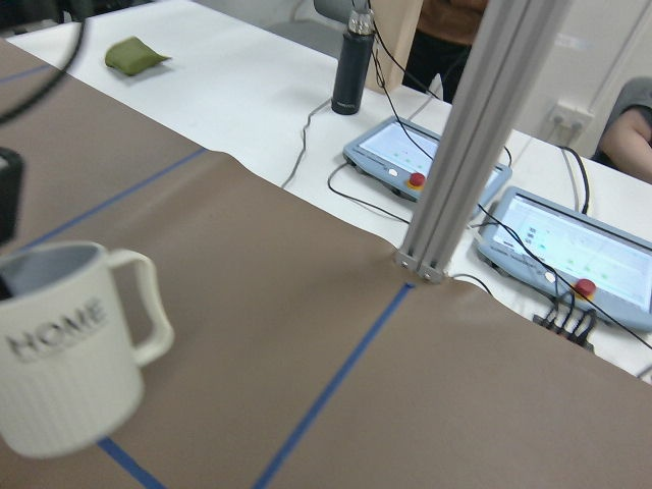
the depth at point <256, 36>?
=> 138.4cm
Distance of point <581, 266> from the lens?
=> 78.7cm
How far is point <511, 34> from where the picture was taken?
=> 40.4cm
